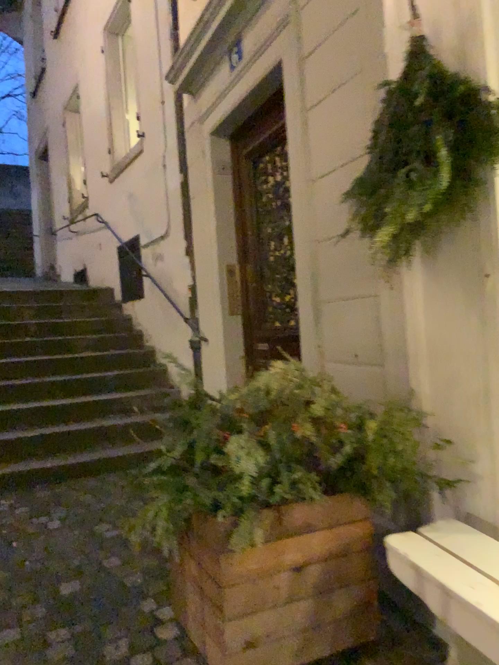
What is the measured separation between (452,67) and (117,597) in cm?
222

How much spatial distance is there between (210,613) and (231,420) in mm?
543

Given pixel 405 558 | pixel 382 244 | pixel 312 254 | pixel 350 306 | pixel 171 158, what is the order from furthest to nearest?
pixel 171 158
pixel 312 254
pixel 350 306
pixel 382 244
pixel 405 558

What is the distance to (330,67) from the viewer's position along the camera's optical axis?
7.29 feet

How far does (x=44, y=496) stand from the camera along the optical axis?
331 cm

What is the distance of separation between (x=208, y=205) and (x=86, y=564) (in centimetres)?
230

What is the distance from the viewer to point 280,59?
2.58 metres

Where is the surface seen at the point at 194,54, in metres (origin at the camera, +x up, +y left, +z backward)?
(1.63, 0.32, -3.34)

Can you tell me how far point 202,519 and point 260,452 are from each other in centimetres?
32

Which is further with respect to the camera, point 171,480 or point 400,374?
point 400,374

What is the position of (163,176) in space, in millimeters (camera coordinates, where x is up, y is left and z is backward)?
(1193, 679, -4453)

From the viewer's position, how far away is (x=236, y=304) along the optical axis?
3584 mm

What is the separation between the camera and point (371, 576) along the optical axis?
6.08ft

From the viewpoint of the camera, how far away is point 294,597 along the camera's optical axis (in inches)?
65.0

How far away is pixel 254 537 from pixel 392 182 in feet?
3.58

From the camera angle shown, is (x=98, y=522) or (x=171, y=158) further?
(x=171, y=158)

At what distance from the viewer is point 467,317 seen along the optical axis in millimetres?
1652

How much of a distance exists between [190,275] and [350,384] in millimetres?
2035

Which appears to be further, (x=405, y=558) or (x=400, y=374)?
(x=400, y=374)

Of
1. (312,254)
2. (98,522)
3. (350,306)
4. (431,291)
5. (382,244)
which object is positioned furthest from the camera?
(98,522)

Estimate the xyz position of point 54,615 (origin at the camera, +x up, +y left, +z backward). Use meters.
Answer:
(-1.10, 0.73, -2.10)

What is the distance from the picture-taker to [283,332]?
3.28m

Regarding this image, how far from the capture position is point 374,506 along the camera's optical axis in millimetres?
1865
